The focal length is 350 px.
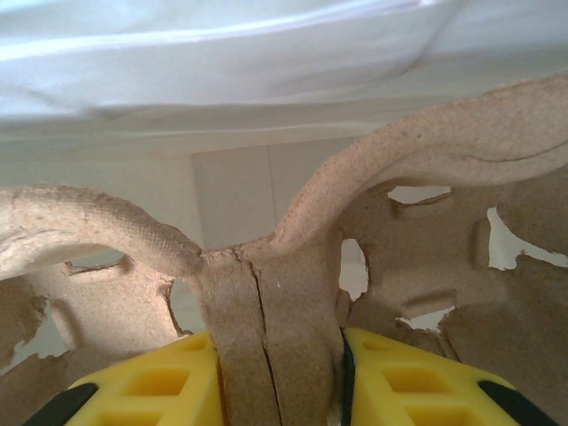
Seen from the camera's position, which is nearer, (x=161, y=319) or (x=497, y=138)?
(x=497, y=138)

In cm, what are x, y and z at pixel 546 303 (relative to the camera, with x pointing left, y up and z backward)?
(-7.8, -2.6, -10.1)

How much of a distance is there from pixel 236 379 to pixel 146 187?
0.914 feet

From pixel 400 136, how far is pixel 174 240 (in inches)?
1.91

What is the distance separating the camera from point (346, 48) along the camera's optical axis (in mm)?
262

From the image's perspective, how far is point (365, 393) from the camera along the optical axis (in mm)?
62

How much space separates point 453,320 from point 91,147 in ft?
1.071

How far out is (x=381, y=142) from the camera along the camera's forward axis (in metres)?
0.066

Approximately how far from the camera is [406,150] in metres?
0.069

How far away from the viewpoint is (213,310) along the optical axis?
7.2 cm

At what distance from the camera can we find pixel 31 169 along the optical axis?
13.18 inches

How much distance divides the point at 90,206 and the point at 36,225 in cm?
1.4

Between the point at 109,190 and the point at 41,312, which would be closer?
the point at 41,312

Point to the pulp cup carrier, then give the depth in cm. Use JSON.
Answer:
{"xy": [266, 293], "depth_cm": 7.2}

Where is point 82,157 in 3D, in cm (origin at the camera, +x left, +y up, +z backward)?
(18.4, 5.3, -32.4)

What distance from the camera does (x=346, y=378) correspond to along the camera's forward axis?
7.7 centimetres

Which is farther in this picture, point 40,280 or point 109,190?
point 109,190

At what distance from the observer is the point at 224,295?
7.2 centimetres
